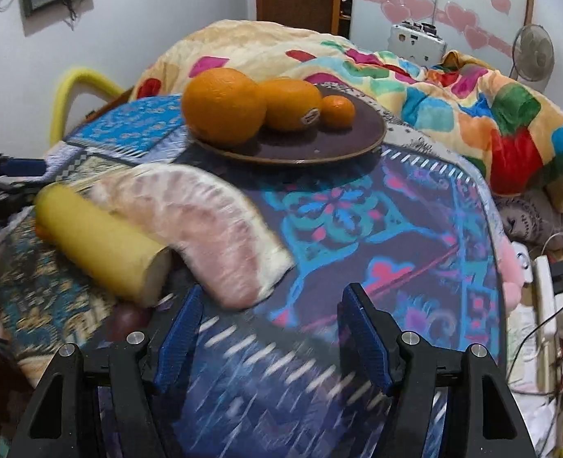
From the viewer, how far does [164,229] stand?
12.2 centimetres

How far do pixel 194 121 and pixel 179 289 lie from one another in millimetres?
122

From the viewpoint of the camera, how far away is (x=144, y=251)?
107mm

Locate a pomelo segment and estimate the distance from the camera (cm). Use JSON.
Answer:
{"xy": [213, 233], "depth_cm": 12.4}

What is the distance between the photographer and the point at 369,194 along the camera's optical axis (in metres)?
0.18

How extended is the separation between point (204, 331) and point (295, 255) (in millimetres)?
65

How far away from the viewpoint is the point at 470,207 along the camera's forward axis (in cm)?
17.3

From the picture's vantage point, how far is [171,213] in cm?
12.6

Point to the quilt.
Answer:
(483,89)

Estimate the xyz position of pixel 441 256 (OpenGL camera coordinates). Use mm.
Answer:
(107, -18, -144)

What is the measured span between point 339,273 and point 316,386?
6.2 centimetres

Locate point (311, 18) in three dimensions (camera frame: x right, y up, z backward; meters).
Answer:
(0.320, 2.029, -1.818)

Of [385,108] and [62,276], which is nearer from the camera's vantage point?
[62,276]

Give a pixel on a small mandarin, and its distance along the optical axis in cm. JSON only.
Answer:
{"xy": [338, 112], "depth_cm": 21.4}

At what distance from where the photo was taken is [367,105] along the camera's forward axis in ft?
0.81

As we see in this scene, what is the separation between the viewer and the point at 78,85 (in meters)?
0.78

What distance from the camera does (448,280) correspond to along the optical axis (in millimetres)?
132

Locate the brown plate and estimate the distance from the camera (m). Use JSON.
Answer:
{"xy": [365, 134], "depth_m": 0.214}

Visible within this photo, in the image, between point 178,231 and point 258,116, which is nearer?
point 178,231

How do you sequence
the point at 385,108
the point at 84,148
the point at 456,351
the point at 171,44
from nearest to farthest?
1. the point at 456,351
2. the point at 84,148
3. the point at 385,108
4. the point at 171,44

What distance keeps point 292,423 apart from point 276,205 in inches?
5.11
